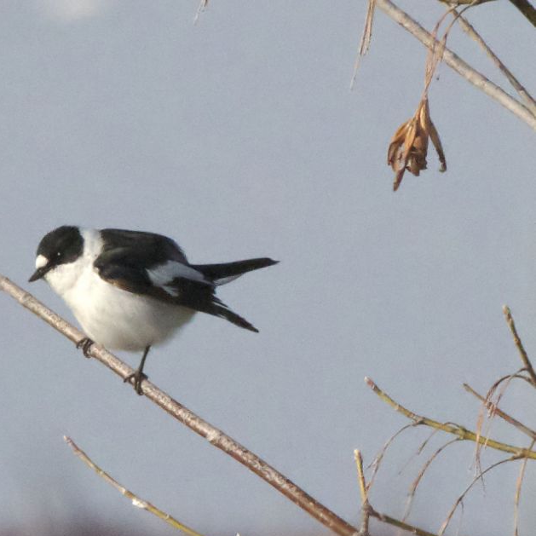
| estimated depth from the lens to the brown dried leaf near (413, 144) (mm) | 811 |
